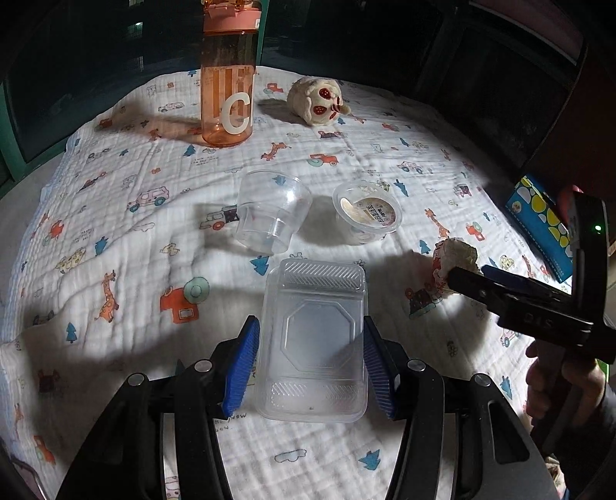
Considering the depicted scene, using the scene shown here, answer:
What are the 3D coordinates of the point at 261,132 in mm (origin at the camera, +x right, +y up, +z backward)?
(-68, 192, -312)

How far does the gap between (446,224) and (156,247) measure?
334mm

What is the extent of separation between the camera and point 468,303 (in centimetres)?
21.0

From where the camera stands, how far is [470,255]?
0.550ft

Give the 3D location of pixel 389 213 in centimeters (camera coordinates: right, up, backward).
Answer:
(7.8, 4.6, -21.5)

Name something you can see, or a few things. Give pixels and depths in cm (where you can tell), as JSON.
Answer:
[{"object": "blue patterned carton", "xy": [539, 223]}, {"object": "cream plush toy", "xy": [318, 100], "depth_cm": 30.1}, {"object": "paper", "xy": [456, 254], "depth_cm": 17.4}, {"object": "small lidded dessert cup", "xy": [366, 212], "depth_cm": 22.4}, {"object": "orange water bottle", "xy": [227, 96]}, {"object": "clear rectangular plastic box", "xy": [312, 346]}]

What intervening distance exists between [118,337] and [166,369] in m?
0.05

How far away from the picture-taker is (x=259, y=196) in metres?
0.17

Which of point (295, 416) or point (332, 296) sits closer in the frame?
point (295, 416)

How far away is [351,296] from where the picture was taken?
0.13m

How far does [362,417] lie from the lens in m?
0.14

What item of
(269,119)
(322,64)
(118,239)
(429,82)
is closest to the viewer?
(118,239)

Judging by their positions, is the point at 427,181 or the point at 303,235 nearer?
the point at 303,235

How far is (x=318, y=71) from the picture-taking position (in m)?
0.46

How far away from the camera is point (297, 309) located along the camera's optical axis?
0.409 feet

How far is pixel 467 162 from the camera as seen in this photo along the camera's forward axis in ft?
1.39

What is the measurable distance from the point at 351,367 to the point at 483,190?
461 millimetres

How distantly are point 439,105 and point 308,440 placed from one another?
38.03 inches
